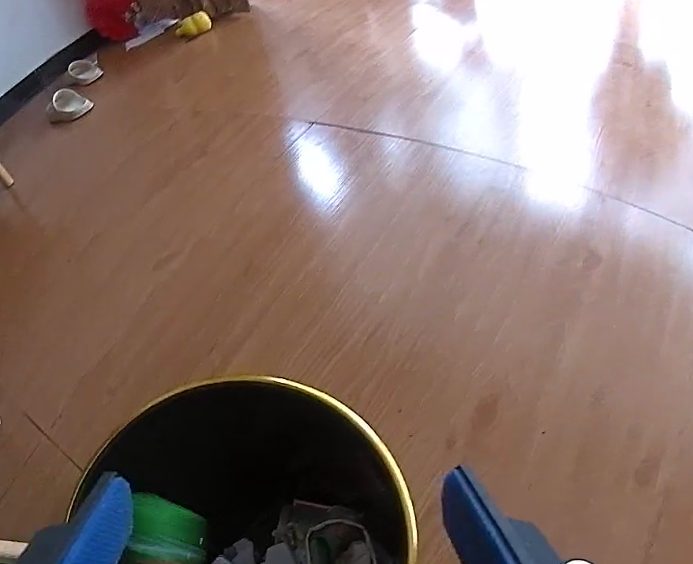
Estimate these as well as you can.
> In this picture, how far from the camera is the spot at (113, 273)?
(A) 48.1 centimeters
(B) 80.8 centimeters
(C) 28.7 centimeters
B
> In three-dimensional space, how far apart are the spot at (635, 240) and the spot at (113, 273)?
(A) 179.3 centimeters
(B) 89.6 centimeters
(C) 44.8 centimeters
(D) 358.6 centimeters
B
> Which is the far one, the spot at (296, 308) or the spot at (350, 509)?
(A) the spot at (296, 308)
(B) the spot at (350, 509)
A
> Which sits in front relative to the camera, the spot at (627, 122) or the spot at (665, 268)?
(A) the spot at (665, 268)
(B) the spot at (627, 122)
A
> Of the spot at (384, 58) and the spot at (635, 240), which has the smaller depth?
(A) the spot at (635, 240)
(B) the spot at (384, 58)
A
